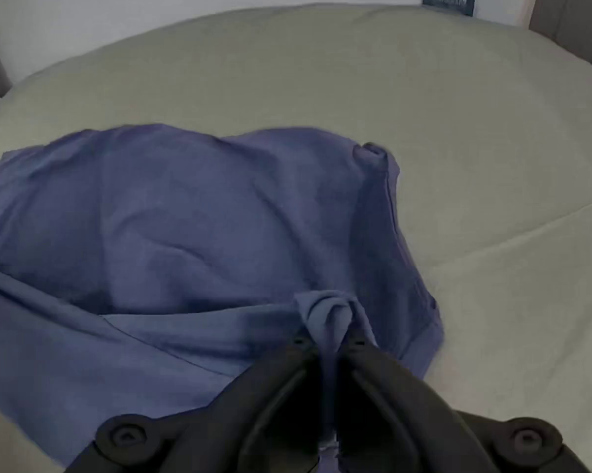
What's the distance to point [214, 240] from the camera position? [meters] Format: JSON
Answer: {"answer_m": 0.185}
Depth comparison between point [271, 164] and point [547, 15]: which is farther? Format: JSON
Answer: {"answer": "point [547, 15]"}
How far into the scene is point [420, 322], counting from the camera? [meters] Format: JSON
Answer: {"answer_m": 0.141}
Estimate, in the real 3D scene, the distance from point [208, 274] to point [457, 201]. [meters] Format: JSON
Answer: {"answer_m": 0.188}
